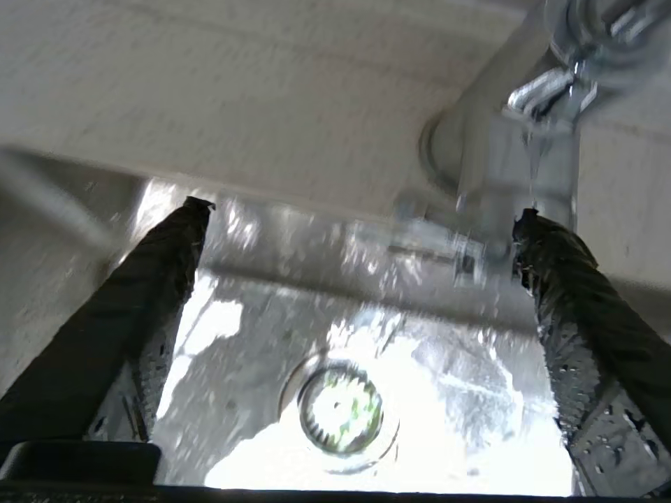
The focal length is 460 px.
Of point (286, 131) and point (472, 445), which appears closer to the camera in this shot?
point (286, 131)

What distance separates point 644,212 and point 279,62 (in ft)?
0.825

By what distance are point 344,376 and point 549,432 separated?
0.724 feet

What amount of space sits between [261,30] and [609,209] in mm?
249

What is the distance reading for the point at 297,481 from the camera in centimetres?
42.8

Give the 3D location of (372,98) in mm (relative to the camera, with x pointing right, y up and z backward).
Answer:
(23, 95, -286)

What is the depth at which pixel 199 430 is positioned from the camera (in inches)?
16.33

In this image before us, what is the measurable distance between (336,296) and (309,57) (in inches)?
9.67

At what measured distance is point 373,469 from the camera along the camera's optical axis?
44.0cm

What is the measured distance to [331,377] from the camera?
450mm

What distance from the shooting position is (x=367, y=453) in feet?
1.449

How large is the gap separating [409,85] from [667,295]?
214mm

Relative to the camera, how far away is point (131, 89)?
0.266m

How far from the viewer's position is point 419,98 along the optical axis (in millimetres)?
291

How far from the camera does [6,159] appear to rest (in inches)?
9.73

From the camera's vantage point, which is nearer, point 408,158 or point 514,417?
point 408,158

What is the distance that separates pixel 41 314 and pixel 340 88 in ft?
0.883

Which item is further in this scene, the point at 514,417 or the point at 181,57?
the point at 514,417

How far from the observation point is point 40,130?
9.92 inches

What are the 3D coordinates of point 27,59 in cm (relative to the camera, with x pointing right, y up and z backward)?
(-18.0, 11.3, -25.8)

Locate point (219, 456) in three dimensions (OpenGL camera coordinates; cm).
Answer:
(-10.8, -19.0, -41.4)
